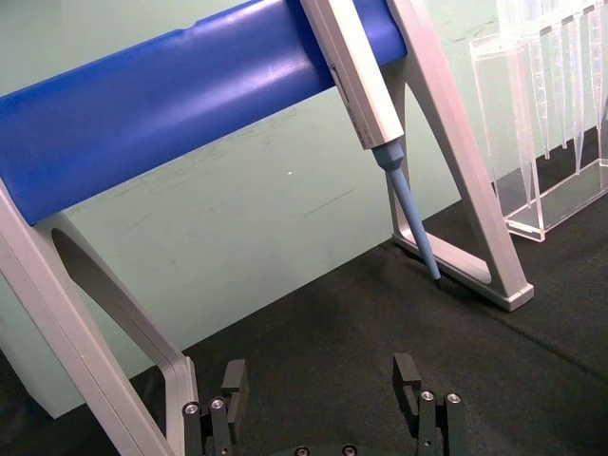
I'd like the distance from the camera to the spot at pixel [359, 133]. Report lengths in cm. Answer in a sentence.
The spot at pixel [359, 133] sits 24.6 centimeters from the camera.
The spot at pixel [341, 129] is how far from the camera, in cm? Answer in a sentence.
Seen from the camera, the spot at pixel [341, 129] lies at a depth of 73.1 centimeters.
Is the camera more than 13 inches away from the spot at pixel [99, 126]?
no
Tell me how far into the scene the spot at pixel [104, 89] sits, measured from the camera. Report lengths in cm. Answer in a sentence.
The spot at pixel [104, 89] is at a depth of 22.5 centimeters.
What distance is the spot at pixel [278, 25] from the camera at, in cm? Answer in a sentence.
Relative to the camera, the spot at pixel [278, 25] sits at a depth of 24.3 centimeters.
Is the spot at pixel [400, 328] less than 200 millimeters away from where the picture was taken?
no
